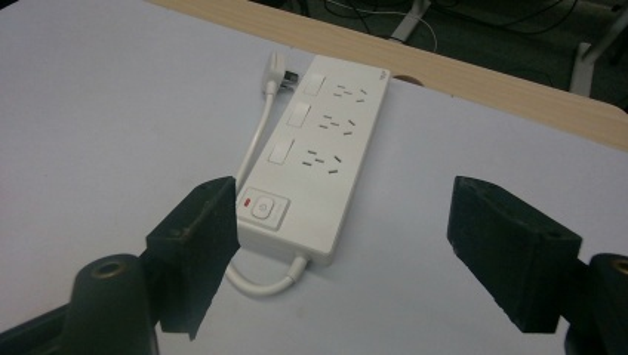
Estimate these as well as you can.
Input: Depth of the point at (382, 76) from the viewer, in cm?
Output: Its depth is about 33.7 cm.
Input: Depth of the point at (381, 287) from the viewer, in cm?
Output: Its depth is about 24.4 cm.
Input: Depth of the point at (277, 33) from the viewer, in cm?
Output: Its depth is about 45.7 cm.
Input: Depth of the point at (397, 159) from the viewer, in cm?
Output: Its depth is about 30.8 cm.
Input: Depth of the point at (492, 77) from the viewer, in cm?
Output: Its depth is about 40.6 cm.
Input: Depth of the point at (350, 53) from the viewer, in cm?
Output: Its depth is about 43.2 cm.
